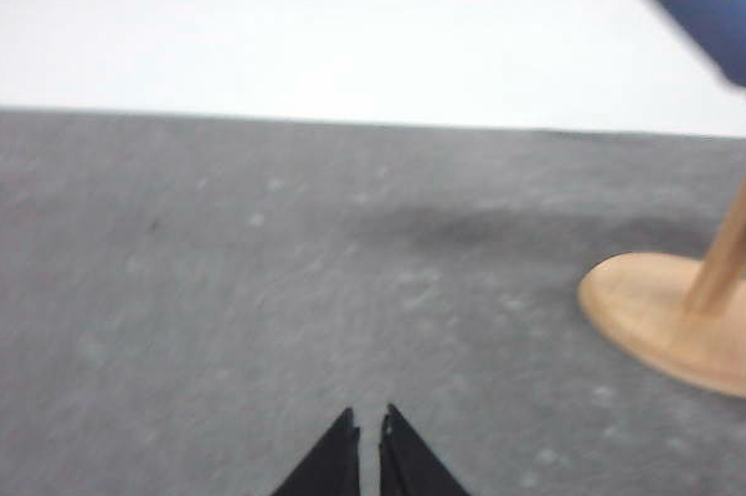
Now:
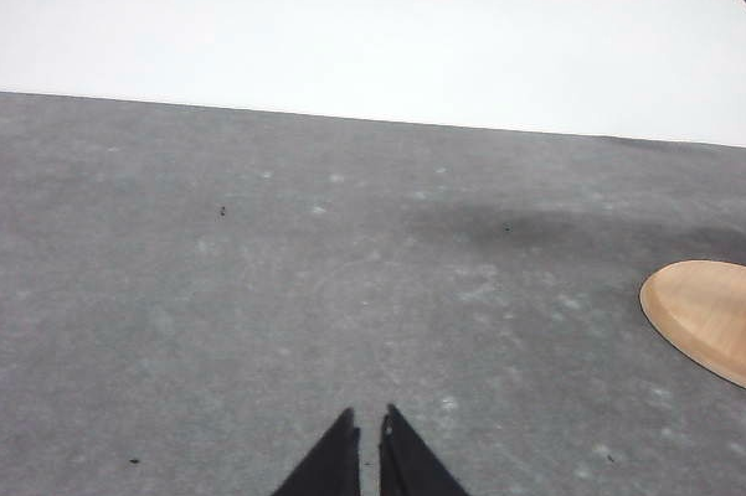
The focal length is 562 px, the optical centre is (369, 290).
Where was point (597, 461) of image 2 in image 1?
[543, 467]
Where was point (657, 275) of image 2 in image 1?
[595, 271]
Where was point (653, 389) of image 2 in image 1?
[595, 389]
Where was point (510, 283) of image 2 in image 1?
[454, 286]
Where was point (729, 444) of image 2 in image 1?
[669, 439]
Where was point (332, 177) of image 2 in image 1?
[270, 184]
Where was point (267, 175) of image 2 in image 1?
[202, 184]
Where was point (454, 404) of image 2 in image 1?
hidden
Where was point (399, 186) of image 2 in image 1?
[340, 190]
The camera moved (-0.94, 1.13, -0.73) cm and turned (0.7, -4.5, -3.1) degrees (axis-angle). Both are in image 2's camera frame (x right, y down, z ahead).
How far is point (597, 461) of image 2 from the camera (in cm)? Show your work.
Same point in image 1: (543, 467)
Lens distortion: small
Without the rotation = (543, 467) rotated by (-0.7, 4.5, 3.1) degrees = (583, 490)
Disparity in y = 490 − 461 = 29 px
Pixels from centre = 490 − 290 = 200 px
Depth = (focal length × move down − pixels from centre × move ahead) / disparity = (562 × 1.13 − 200 × (-0.73)) / 29 = (635.06 − (-146)) / 29 = 781.06 / 29 = 26.9 cm
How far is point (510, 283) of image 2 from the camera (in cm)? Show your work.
Same point in image 1: (454, 286)
Lens distortion: small
Without the rotation = (454, 286) rotated by (-0.7, 4.5, 3.1) degrees = (500, 299)
Disparity in y = 299 − 283 = 16 px
Pixels from centre = 299 − 290 = 9 px
Depth = (focal length × move down − pixels from centre × move ahead) / disparity = (562 × 1.13 − 9 × (-0.73)) / 16 = (635.06 − (-6.57)) / 16 = 641.63 / 16 = 40.1 cm
